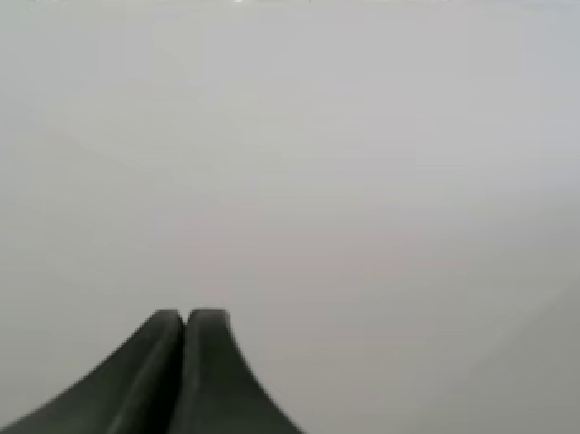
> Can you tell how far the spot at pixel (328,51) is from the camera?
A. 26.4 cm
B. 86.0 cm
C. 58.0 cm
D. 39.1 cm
C
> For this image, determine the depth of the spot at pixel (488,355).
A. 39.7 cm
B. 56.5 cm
B
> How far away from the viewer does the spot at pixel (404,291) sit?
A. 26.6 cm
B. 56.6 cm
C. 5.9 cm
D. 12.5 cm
B
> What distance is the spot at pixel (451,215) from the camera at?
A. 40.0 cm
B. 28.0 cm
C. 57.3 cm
C
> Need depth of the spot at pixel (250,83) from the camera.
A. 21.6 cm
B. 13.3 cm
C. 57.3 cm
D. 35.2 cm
C
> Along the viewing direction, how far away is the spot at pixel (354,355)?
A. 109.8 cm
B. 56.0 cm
B
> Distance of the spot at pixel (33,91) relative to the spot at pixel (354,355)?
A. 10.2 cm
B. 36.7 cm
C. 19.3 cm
B
